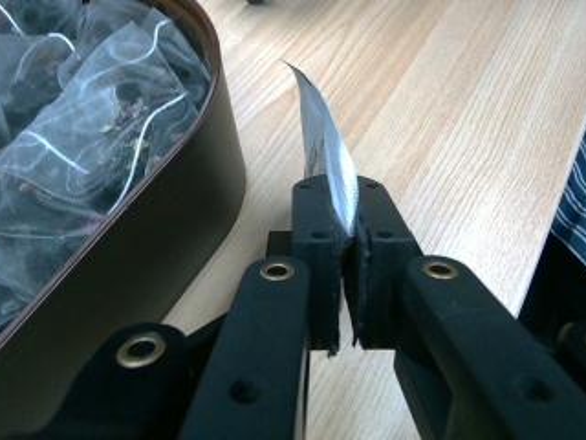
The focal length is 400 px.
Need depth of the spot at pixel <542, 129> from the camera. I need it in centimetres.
Approximately 17.0 cm.

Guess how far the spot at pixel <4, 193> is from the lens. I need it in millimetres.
I'd estimate 101 mm.

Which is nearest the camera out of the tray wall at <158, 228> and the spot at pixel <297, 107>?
The tray wall at <158, 228> is closer to the camera.

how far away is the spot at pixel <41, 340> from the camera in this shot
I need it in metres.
Estimated at 0.088 m.

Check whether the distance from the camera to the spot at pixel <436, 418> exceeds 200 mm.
No.

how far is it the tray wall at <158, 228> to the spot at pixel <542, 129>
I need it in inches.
Looks like 6.5 in.

